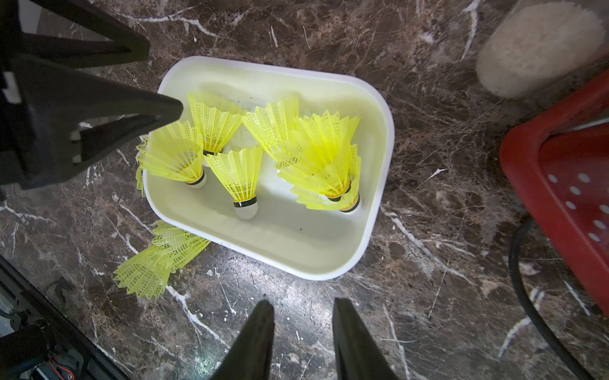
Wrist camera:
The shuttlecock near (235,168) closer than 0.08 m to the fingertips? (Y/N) N.
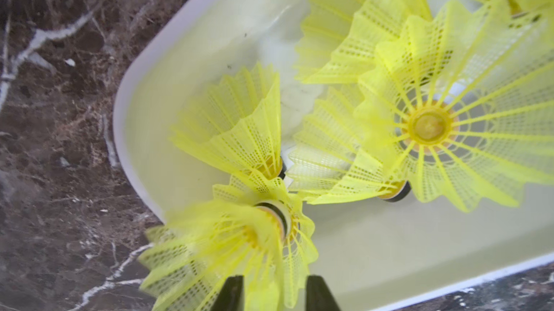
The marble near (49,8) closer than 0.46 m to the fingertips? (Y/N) Y.
